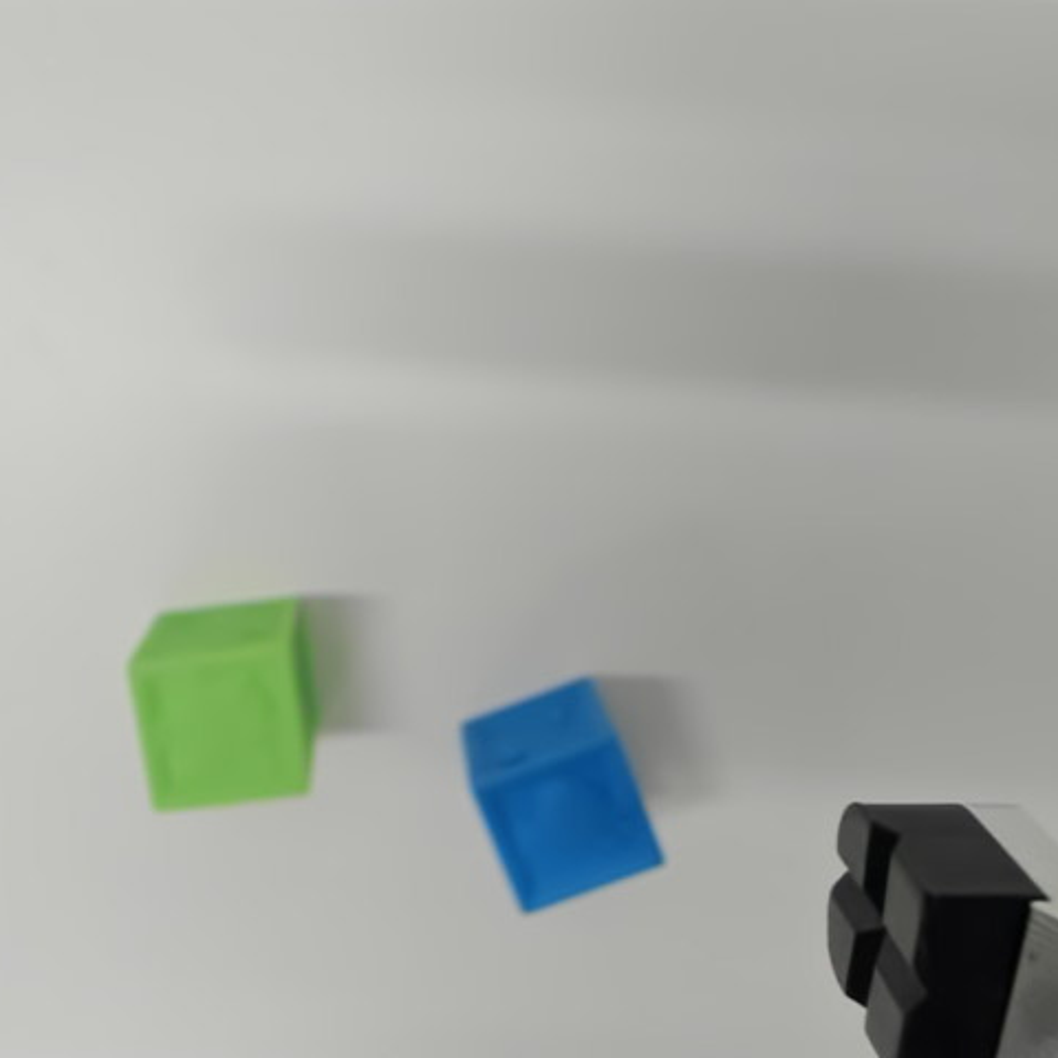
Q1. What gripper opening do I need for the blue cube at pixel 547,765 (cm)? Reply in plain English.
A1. 5.2 centimetres

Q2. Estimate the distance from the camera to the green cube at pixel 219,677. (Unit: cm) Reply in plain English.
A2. Depth: 36.7 centimetres.

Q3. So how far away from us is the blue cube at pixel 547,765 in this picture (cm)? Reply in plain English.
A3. Roughly 38.4 centimetres.

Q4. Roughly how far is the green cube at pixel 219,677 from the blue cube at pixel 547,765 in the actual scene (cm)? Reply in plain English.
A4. They're about 11.6 centimetres apart.

